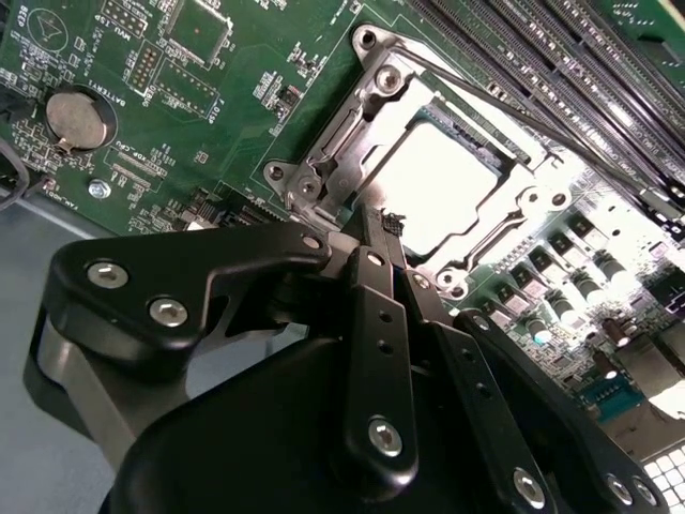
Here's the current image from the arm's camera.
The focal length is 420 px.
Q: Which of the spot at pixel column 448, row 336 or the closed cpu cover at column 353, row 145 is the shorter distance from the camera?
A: spot at pixel column 448, row 336
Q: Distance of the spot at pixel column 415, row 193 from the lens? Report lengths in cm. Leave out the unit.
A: 15.5
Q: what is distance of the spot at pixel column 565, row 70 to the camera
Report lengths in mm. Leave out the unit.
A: 136
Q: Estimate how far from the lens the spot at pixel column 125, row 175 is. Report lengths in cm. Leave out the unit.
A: 16.1
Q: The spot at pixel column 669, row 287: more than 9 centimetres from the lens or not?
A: yes
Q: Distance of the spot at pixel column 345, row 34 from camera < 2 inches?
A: no
